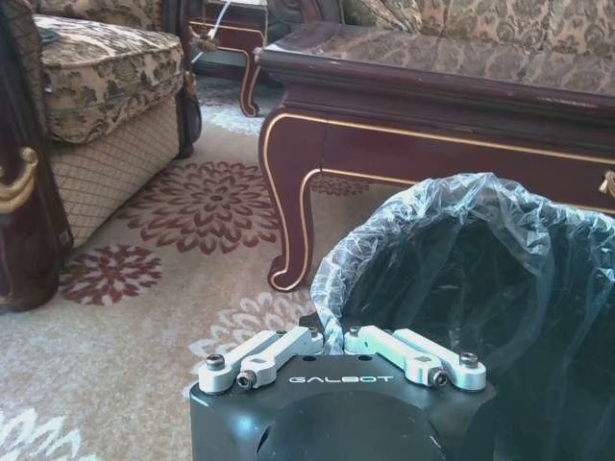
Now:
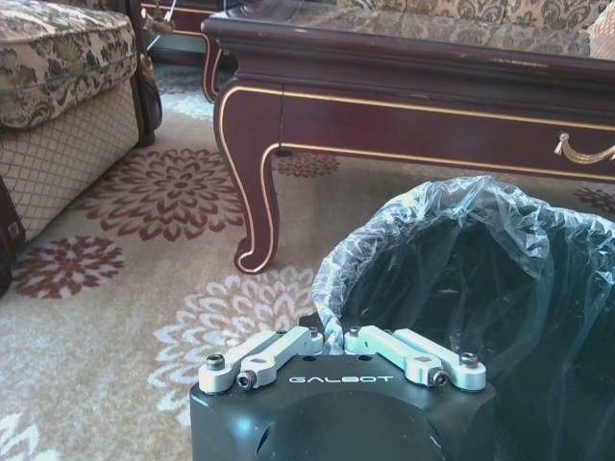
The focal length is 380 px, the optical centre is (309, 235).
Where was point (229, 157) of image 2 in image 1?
[270, 179]
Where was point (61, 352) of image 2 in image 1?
[103, 359]
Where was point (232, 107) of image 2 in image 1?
[277, 132]
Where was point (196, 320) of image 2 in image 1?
[229, 335]
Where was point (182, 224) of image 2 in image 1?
[217, 237]
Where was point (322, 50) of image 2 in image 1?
[369, 83]
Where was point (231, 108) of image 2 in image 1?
[276, 133]
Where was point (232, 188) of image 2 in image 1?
[266, 204]
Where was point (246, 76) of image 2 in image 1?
[293, 104]
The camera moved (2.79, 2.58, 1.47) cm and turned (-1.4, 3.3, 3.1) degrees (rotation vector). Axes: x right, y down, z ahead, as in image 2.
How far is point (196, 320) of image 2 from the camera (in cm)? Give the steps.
Match in image 1: (229, 335)
Lens distortion: small
Without the rotation = (229, 335) rotated by (1.4, -3.3, -3.1) degrees = (212, 331)
Disparity in x = 212 − 196 = 16 px
Pixels from centre = 212 − 309 = -97 px
Depth = (focal length × move right − pixels from centre × move ahead) ÷ disparity = (380 × 2.79 − (-97) × 1.47) ÷ 16 = (1060.2 − (-142.59)) ÷ 16 = 1202.79 ÷ 16 = 75.2 cm
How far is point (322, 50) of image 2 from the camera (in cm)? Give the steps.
Match in image 1: (369, 83)
Lens distortion: small
Without the rotation = (369, 83) rotated by (1.4, -3.3, -3.1) degrees = (339, 71)
Disparity in y = 71 − 50 = 21 px
Pixels from centre = 71 − 235 = -164 px
Depth = (focal length × move down − pixels from centre × move ahead) ÷ disparity = (380 × 2.58 − (-164) × 1.47) ÷ 21 = (980.4 − (-241.08)) ÷ 21 = 1221.48 ÷ 21 = 58.2 cm
